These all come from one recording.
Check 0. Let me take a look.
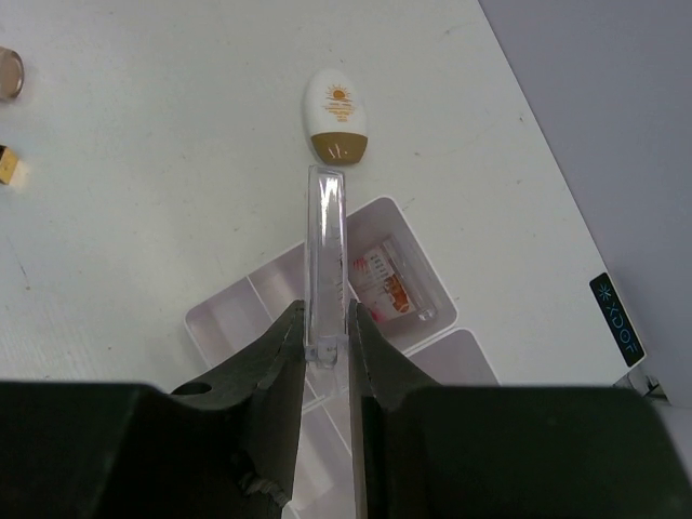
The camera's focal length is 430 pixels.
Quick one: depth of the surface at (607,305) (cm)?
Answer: Approximately 49.7 centimetres.
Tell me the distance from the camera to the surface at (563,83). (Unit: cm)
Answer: It's roughly 46.6 centimetres from the lens.
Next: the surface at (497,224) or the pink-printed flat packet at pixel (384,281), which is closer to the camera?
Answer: It's the pink-printed flat packet at pixel (384,281).
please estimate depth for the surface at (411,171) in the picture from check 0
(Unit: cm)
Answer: I'd say 43.9 centimetres.
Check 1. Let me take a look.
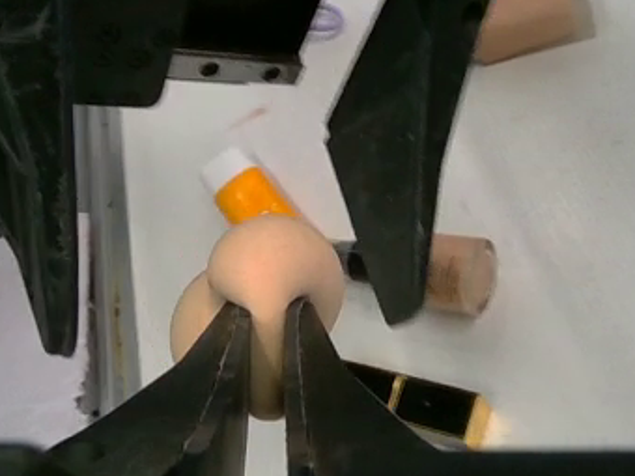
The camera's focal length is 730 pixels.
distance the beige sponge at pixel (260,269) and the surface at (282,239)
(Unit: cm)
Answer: Approximately 0.9 centimetres.
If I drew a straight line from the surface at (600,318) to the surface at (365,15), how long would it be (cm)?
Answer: It comes to 27.7 centimetres.
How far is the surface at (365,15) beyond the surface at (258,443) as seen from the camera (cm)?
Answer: 13.7 centimetres, approximately.
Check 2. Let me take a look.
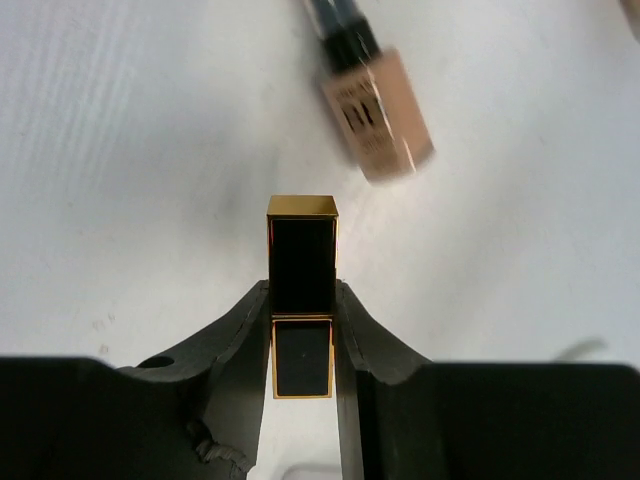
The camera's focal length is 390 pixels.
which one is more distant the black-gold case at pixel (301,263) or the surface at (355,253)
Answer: The surface at (355,253) is more distant.
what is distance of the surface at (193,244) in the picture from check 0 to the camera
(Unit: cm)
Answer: 35.6 centimetres or so.
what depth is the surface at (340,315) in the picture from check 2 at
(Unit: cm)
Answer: I'd say 10.7 centimetres.
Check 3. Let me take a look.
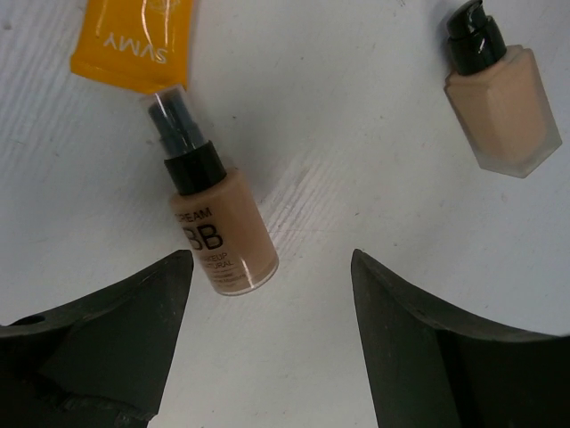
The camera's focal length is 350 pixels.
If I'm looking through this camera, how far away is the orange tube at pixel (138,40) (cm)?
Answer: It's about 13.6 centimetres away.
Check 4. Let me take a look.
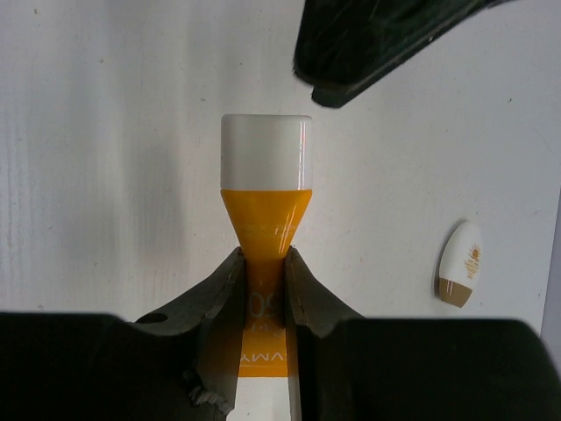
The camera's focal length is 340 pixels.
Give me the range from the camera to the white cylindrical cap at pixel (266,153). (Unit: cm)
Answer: I'd estimate 12.0 centimetres.
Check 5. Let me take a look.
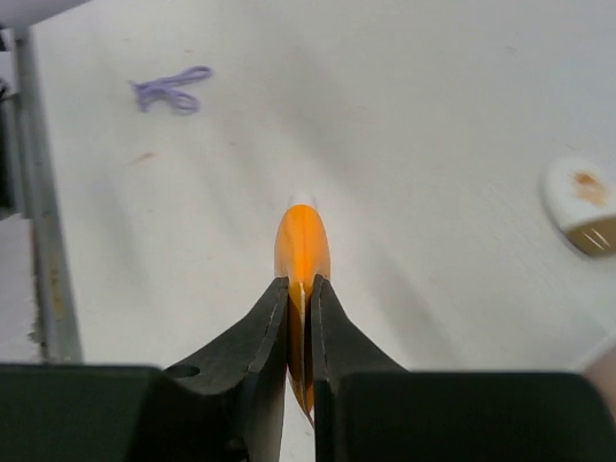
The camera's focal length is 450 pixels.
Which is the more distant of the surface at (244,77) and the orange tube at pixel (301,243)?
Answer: It would be the surface at (244,77).
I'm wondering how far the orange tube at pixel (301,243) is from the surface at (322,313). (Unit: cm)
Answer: It's about 5.2 centimetres.
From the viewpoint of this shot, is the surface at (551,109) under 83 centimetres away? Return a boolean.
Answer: True
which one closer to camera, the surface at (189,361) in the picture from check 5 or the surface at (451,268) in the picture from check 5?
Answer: The surface at (189,361) in the picture from check 5 is closer to the camera.
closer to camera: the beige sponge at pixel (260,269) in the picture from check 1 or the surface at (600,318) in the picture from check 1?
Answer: The nearer one is the beige sponge at pixel (260,269) in the picture from check 1.
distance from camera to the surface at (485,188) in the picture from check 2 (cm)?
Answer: Its depth is about 25.0 centimetres.
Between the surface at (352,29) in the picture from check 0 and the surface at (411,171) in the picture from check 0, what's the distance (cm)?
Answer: Estimated: 16.5 centimetres.
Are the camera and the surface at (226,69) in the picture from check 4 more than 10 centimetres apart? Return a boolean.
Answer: True
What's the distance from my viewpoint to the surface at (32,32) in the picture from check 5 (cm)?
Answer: The surface at (32,32) in the picture from check 5 sits about 70.9 centimetres away.
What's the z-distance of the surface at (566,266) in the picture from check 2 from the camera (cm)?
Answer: Maybe 29.7 centimetres.
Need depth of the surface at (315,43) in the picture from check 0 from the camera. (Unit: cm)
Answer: 42.9 centimetres from the camera.
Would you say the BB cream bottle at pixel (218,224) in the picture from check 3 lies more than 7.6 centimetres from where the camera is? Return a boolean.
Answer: True
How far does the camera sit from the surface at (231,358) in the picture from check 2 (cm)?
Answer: About 7.6 centimetres from the camera.
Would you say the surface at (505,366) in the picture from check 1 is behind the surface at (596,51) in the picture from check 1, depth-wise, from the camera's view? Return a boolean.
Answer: False
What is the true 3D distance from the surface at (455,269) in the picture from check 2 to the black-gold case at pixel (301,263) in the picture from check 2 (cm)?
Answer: The distance is about 17.2 centimetres.
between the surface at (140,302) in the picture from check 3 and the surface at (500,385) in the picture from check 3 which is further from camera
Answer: The surface at (140,302) in the picture from check 3 is deeper.
